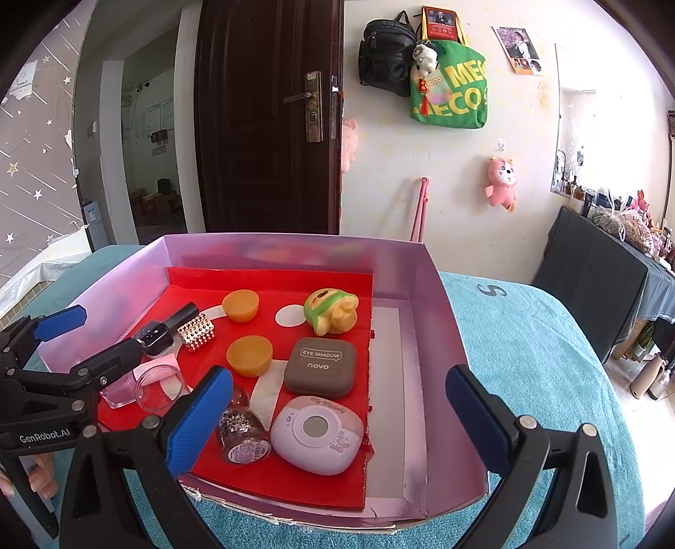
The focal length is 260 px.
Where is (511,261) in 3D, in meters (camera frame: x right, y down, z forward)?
(0.912, -0.165, 1.138)

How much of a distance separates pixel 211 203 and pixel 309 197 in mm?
629

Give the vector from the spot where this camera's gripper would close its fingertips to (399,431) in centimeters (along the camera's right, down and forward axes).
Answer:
(4.0, 5.5, 2.2)

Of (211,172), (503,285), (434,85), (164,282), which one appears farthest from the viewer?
(211,172)

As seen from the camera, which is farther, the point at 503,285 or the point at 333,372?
the point at 503,285

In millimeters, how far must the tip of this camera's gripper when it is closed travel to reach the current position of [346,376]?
44

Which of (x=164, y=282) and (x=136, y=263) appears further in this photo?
(x=164, y=282)

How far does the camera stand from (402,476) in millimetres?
123

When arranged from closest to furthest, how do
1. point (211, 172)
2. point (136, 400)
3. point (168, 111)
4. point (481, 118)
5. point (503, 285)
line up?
point (136, 400), point (503, 285), point (481, 118), point (211, 172), point (168, 111)

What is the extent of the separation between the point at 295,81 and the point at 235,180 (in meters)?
0.519

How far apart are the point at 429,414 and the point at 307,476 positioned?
8.8 cm

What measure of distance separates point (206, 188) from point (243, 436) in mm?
1343

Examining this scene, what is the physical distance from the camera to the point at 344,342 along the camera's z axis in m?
0.193

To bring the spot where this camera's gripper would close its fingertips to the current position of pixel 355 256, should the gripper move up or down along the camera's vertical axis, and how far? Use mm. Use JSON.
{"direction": "up", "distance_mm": 72}

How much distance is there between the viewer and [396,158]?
3.301 feet

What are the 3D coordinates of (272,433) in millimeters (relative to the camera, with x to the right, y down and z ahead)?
(-38, 80, 129)

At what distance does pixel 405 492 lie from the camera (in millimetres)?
113

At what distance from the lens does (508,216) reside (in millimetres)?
1022

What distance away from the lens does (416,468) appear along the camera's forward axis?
12.7 cm

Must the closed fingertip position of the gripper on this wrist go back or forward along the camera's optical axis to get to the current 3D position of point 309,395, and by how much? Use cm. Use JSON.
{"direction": "forward", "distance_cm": 3.6}

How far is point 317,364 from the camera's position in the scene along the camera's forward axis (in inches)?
6.86

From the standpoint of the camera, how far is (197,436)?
7.0cm

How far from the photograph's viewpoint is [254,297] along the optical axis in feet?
0.805

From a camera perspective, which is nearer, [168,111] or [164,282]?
[164,282]

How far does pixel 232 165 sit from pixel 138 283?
0.952 meters

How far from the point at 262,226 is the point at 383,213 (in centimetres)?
55.6

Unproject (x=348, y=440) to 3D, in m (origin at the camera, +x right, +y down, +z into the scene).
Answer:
(0.006, 0.080, 0.124)
